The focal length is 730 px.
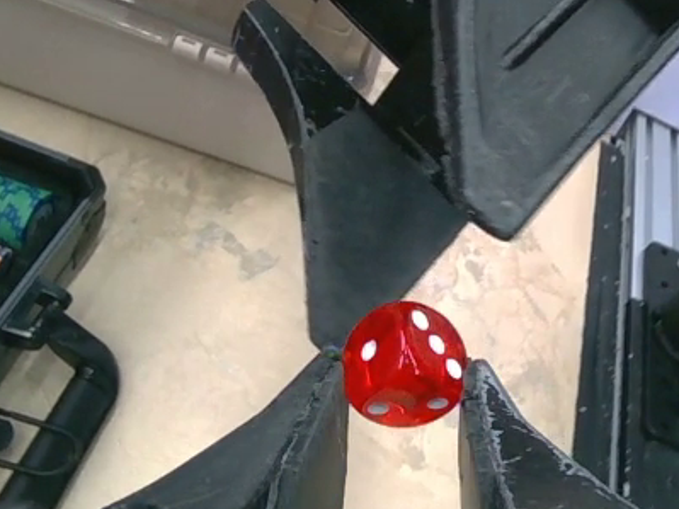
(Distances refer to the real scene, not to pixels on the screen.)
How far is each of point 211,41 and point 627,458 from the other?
1.267ft

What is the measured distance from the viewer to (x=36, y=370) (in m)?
0.426

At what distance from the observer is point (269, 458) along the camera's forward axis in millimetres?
94

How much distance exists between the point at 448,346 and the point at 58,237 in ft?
1.124

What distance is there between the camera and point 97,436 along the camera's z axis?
414 millimetres

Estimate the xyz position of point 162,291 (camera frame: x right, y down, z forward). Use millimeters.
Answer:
(-109, 24, 481)

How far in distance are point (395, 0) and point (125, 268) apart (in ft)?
1.011

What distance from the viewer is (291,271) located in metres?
0.516

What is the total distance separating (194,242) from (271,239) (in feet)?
0.172

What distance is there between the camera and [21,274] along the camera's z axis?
0.417 metres

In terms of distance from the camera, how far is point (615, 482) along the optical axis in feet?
1.543

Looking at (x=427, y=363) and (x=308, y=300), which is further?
(x=308, y=300)

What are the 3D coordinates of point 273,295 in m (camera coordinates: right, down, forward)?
(-0.042, 0.027, 0.500)

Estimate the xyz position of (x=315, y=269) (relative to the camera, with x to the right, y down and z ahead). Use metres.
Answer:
(-0.006, 0.004, 0.199)

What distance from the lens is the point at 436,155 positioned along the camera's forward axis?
0.232 meters

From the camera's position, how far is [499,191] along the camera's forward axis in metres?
0.128

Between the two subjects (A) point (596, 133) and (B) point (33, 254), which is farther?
(B) point (33, 254)

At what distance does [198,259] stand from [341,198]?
306 millimetres

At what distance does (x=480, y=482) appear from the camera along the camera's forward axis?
8.5 cm

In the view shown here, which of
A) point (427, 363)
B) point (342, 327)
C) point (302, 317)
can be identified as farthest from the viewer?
point (302, 317)

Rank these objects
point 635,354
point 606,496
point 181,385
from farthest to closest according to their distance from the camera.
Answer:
point 635,354 > point 181,385 > point 606,496

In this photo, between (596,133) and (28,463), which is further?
(28,463)

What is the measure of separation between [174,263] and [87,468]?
0.473 ft
